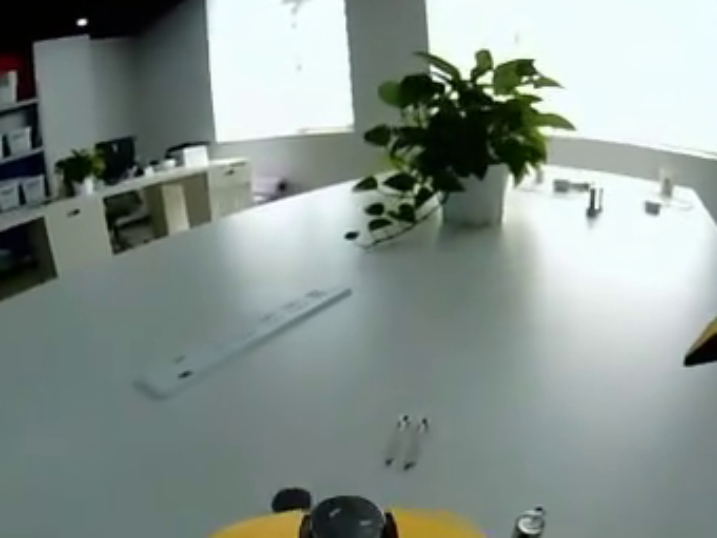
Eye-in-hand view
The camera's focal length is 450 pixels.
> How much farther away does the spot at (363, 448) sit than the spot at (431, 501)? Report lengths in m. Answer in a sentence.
It's 0.052 m farther away.
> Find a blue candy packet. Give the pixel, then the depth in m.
I can't spot any blue candy packet.
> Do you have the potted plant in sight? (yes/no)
Yes
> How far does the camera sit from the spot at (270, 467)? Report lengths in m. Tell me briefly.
Roughly 0.289 m.
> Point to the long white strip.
(245, 340)
